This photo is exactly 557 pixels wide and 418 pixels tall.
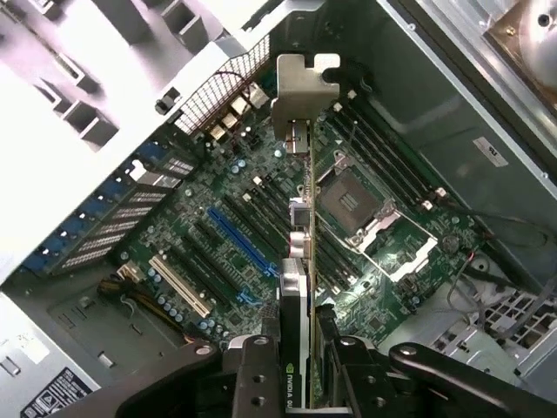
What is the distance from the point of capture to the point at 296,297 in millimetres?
141

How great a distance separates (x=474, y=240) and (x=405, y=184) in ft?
0.346

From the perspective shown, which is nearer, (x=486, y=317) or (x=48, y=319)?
(x=48, y=319)

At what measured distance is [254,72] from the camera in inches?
13.33

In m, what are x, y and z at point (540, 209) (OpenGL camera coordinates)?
(0.209, 0.003, -0.269)

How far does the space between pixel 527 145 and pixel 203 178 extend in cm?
29.5

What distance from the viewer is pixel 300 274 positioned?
5.82 inches

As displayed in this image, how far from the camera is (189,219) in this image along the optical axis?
1.251ft

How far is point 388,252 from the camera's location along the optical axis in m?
0.386

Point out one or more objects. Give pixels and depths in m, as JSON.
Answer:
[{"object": "gpu", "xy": [303, 252], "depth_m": 0.160}, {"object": "CPU socket", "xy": [362, 205], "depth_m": 0.382}, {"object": "motherboard", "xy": [217, 199], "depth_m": 0.381}]

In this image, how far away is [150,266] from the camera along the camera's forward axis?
15.04 inches

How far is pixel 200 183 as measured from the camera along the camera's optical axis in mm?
380

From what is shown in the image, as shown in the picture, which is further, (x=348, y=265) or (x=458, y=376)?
(x=348, y=265)

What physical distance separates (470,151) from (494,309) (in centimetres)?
20.7

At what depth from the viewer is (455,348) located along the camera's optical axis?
313 mm

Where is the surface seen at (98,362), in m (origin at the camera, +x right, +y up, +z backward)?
(-0.135, -0.113, -0.256)

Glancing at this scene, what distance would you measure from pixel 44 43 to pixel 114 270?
26.7 cm

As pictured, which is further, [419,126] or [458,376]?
[419,126]
